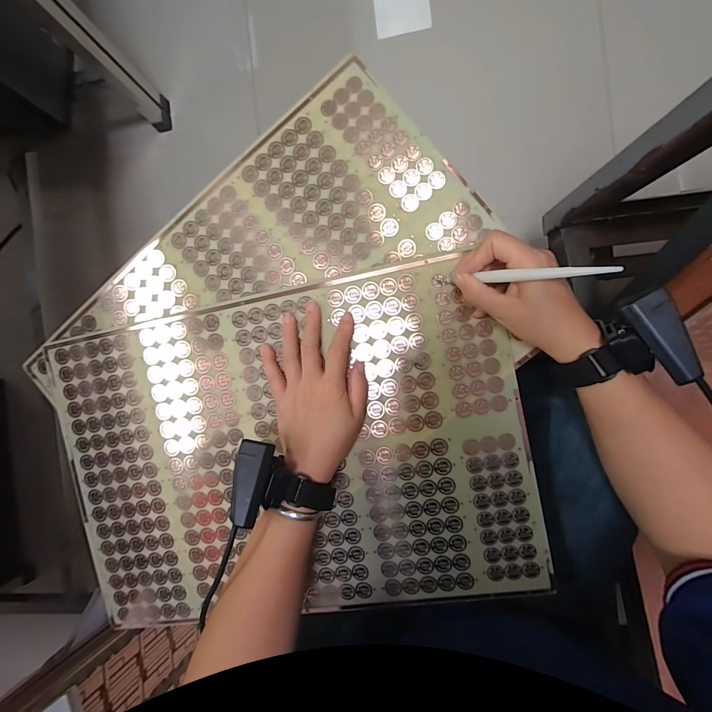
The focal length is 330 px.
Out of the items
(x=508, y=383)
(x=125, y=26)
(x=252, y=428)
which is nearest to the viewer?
(x=508, y=383)

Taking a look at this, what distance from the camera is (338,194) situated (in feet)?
1.153

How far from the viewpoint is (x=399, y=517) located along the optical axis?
35.1 cm

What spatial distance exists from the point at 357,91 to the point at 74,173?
86.3 centimetres

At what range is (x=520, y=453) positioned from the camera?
33.3cm

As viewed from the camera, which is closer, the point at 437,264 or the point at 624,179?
the point at 437,264

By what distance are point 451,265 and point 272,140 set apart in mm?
235

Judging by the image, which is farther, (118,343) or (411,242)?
(118,343)

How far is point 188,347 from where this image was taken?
0.376 m

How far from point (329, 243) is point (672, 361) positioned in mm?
307

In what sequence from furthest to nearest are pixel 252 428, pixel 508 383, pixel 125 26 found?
pixel 125 26
pixel 252 428
pixel 508 383

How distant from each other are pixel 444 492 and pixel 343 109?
414mm

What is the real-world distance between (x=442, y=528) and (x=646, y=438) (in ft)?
0.651

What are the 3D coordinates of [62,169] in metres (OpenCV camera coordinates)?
(-0.720, -0.458, 0.815)

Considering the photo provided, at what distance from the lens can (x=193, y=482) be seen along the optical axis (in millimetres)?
377

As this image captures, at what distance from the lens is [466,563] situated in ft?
1.131

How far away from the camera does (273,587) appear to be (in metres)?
0.285

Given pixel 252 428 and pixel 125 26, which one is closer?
pixel 252 428

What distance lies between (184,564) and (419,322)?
15.21 inches

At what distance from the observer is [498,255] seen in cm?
28.1

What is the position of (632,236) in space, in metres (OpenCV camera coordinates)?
(0.438, -0.189, 0.528)

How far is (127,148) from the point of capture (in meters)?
0.865

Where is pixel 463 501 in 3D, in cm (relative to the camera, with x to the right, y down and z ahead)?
(11.1, 15.0, 34.3)
